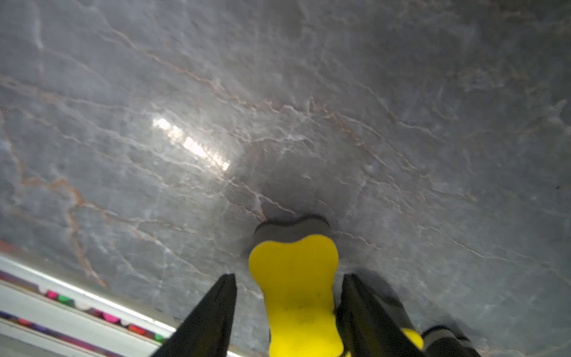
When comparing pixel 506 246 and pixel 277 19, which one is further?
pixel 506 246

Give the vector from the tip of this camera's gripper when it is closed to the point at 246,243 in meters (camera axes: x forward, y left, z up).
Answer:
(0.008, 0.021, 0.017)

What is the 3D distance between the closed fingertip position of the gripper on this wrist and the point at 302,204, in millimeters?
38

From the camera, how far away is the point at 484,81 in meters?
0.083

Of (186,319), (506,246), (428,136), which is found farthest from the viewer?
(506,246)

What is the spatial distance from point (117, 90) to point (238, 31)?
0.053 m

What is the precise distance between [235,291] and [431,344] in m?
0.126

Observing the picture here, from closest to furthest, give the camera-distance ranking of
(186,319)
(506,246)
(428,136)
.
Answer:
(186,319), (428,136), (506,246)

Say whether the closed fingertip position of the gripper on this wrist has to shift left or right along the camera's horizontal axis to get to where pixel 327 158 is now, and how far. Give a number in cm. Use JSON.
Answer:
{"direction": "right", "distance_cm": 1.8}

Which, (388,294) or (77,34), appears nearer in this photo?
(77,34)

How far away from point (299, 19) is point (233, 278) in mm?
105

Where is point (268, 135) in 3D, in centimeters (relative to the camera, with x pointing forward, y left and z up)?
(8.7, 0.8, 1.6)

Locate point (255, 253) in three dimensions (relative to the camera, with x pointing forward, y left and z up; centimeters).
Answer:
(8.5, 1.3, -3.1)

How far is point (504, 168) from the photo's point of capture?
0.316 ft

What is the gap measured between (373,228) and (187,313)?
115 millimetres

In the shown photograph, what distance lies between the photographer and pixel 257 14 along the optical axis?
0.073 metres

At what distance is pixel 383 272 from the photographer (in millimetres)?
113

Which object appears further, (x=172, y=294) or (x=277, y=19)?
(x=172, y=294)

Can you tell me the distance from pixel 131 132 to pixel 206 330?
7.8 cm

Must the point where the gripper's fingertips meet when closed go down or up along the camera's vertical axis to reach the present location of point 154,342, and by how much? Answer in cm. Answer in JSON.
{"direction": "down", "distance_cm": 5.1}

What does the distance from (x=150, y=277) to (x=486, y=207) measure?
0.589 ft

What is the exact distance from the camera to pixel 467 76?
8.3cm

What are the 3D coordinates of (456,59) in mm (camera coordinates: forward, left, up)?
(80, -69, 43)

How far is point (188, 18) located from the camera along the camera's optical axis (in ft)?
0.239

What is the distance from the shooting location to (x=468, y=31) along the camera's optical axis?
0.077 meters

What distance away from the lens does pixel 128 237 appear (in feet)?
0.327

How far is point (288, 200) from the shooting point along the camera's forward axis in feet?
0.317
